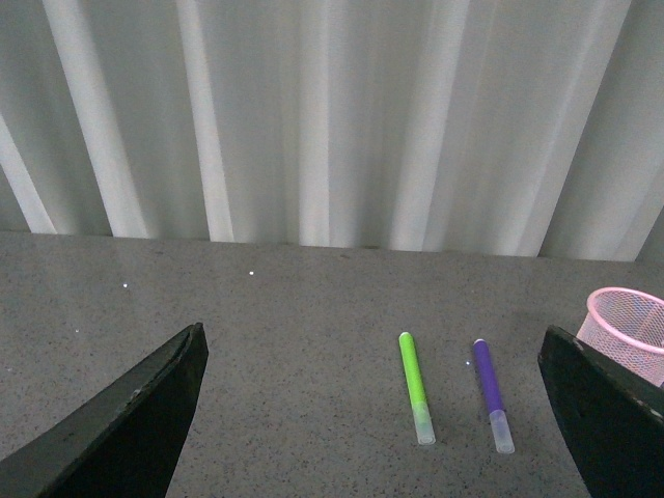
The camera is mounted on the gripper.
Operator: Could you estimate how far the spot at (521, 56) is from the camera (m)? Digits only.
Robot: 0.521
Operator: Where along the depth axis is the spot at (289, 22), counting from the camera (m)? Digits only.
Robot: 0.506
Operator: Estimate how far from the lens the spot at (628, 135) is. Use m. Digits only.
Robot: 0.557
Operator: Between the spot at (60, 283) and the spot at (192, 208), which is at greater depth?
Robot: spot at (192, 208)
Operator: What's the z-distance of the spot at (627, 426) from the camera (m)? Digits only.
Robot: 0.073
Operator: From where this photo was taken, how far away is the spot at (406, 171) (m)? Digits only.
Robot: 0.592
